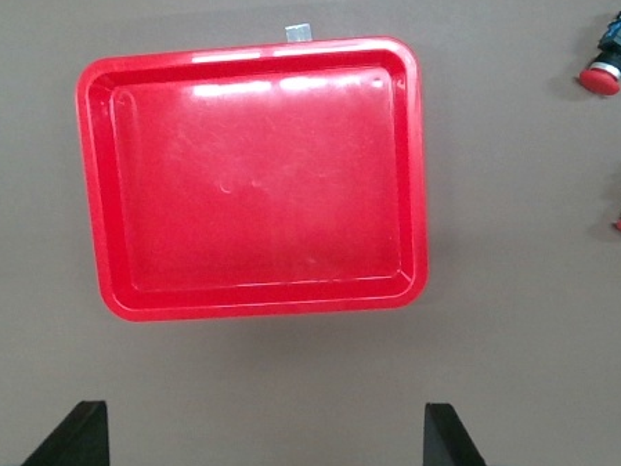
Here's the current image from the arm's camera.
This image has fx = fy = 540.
The breadth of the red tray is about 33.5 cm.
The z-distance from the camera to the red tray is 55.6 cm.
